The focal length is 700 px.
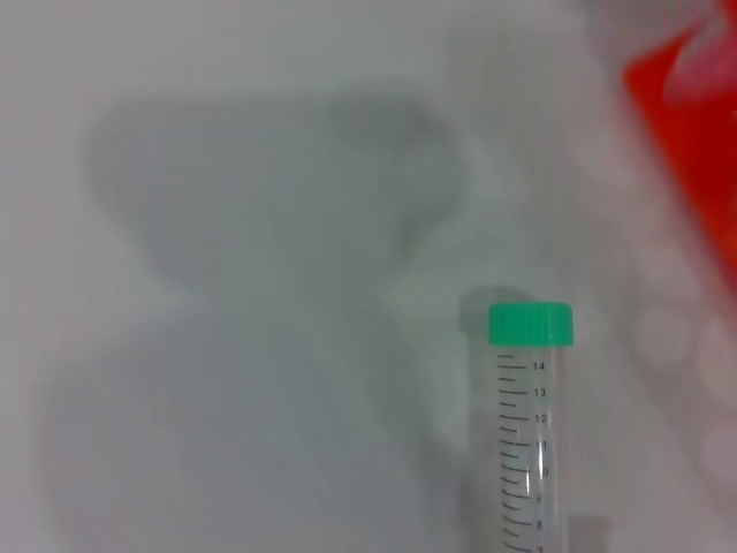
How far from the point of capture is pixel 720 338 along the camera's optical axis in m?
0.207

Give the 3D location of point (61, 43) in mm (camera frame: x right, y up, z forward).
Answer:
(-83, 66, 198)

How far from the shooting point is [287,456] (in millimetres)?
192

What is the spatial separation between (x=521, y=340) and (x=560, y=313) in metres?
0.012

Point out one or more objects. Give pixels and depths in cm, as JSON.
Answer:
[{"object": "rack", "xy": [690, 128], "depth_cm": 19.8}, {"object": "tube", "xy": [527, 426], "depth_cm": 18.3}]

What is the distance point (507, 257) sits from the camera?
0.665ft

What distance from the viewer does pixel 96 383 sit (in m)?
0.189

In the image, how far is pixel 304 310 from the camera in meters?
0.196

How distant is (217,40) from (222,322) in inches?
3.17

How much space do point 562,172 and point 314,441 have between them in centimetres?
10.6

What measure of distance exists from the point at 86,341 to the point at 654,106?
0.561 ft

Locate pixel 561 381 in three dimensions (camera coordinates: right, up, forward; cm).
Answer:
(5.6, -2.9, 19.7)

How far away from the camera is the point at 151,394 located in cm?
19.0

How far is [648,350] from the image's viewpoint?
0.204 meters

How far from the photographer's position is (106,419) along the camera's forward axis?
0.189 meters
